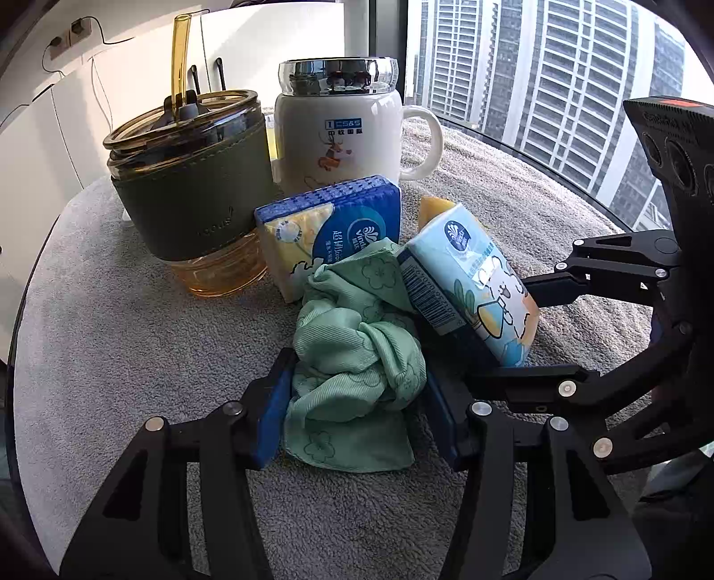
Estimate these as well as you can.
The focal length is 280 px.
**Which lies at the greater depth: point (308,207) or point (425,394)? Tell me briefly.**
Point (308,207).

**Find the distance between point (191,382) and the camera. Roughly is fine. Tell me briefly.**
120 mm, roughly.

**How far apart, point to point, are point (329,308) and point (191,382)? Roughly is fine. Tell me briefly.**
roughly 87 mm

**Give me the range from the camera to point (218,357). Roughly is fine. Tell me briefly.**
131 mm, roughly.

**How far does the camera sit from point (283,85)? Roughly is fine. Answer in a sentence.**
The camera is 133 mm from point (283,85).

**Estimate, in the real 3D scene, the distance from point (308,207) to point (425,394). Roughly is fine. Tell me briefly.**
Just about 97 mm.

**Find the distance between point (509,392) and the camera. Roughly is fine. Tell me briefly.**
Around 91 mm.

